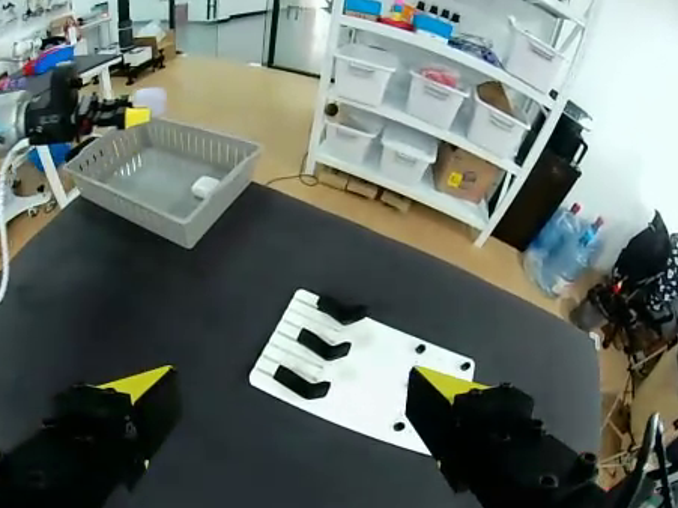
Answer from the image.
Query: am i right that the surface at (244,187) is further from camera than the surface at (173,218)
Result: yep
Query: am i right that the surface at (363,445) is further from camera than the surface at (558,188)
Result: nope
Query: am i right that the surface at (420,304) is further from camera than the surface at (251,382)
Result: yep
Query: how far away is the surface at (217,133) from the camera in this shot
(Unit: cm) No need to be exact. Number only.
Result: 57
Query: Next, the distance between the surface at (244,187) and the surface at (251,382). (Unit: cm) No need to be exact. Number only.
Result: 38
